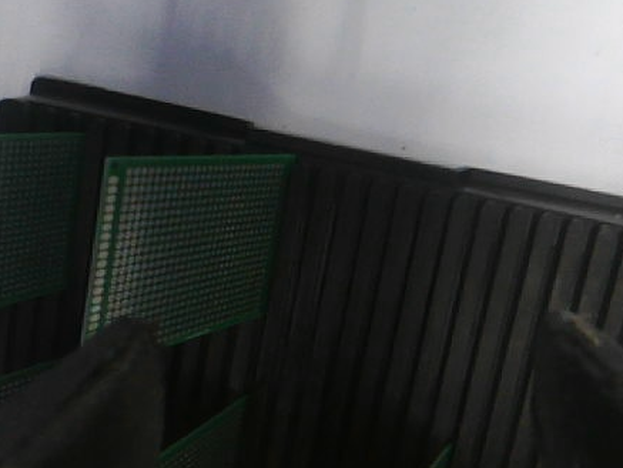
Prompt: What's the distance to the black slotted rack located at (451, 304) from the camera position?
Response: 0.244 m

Prompt: How far away from the viewer does the spot at (183, 281) sit?
Response: 0.216 m

Prompt: Depth reading at the spot at (475, 74)?
Response: 0.262 m

